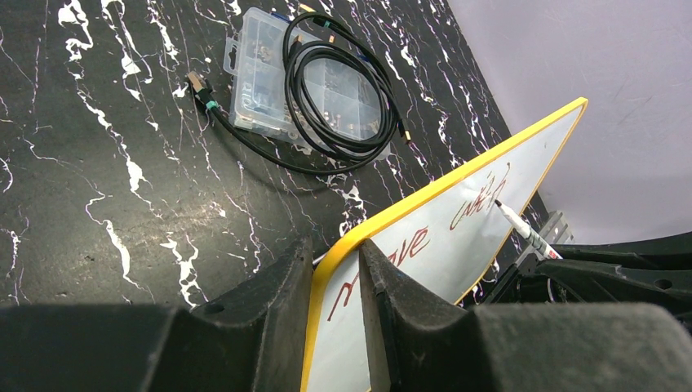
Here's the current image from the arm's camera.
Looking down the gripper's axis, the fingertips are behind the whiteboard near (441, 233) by 4.2 centimetres.
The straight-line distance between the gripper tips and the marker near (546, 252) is 23.5 centimetres.
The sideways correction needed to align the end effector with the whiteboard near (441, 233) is 6.5 centimetres right.
